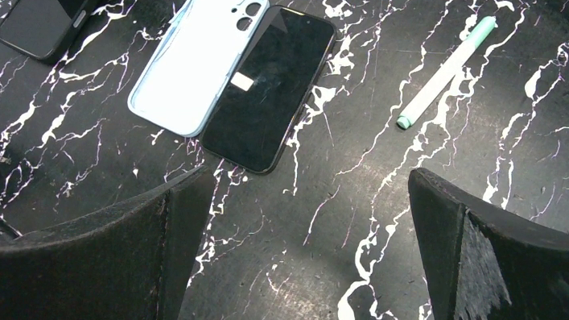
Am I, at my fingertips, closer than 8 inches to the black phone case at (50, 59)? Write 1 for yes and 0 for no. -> 0
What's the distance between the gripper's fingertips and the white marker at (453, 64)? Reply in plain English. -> Roughly 7.7 inches.
